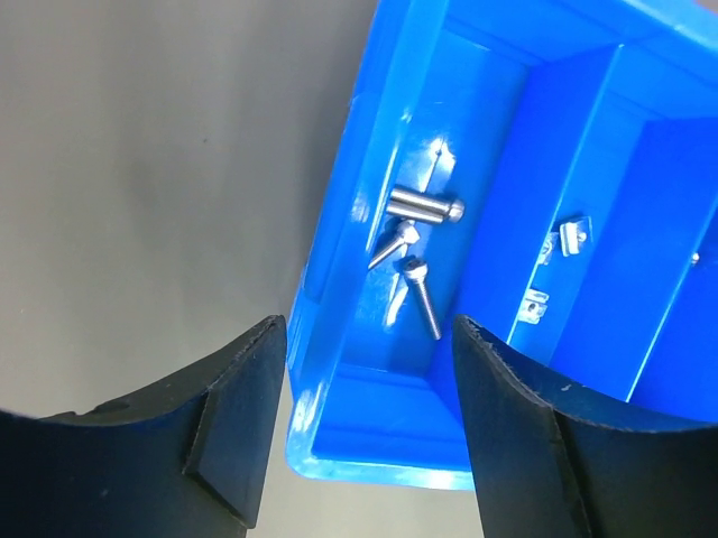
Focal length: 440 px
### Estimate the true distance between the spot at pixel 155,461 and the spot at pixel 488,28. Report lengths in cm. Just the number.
21.0

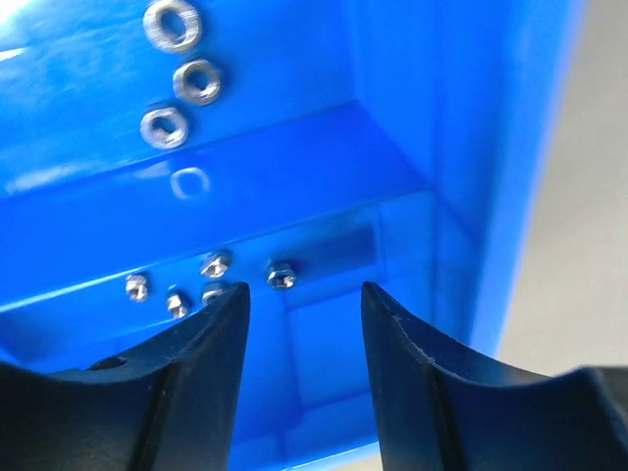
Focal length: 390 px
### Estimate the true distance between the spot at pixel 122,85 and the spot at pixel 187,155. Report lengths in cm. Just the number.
3.0

